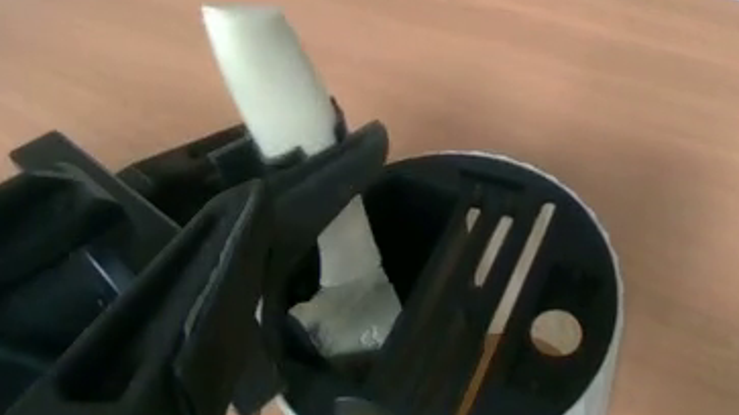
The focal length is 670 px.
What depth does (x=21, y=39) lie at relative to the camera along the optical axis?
2.838ft

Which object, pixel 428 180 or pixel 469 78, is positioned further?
pixel 469 78

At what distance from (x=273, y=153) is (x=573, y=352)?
0.14 meters

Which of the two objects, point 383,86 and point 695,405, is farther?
point 383,86

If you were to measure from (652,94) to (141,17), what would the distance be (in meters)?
0.59

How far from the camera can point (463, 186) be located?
297mm

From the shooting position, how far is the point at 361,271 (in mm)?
288

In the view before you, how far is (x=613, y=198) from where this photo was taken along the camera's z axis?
0.51 metres

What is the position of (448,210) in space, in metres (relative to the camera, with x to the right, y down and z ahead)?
(0.036, 0.001, 0.301)

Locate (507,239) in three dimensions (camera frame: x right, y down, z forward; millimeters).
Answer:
(59, 13, 280)

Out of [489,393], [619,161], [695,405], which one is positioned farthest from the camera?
[619,161]

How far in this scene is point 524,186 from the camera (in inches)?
11.33

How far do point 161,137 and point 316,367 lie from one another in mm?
463

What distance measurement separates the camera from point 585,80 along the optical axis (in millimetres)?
593

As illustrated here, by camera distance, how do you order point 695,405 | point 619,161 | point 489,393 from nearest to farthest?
point 489,393 → point 695,405 → point 619,161

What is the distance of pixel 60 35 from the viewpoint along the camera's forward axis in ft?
2.79

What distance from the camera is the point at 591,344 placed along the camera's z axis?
0.26 metres

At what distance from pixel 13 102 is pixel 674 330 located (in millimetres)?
709

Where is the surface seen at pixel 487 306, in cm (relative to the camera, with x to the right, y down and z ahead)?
(4.8, 4.0, 26.9)

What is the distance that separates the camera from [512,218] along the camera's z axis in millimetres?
284

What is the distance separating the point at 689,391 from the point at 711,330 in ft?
0.16

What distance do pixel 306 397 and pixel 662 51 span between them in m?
0.49

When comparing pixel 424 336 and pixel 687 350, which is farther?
pixel 687 350
